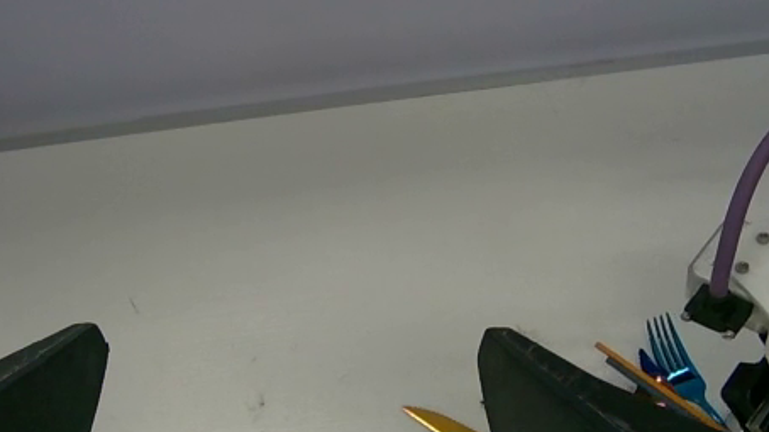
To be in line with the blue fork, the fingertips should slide 9.7 inches right.
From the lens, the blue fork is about 17.6 inches away.
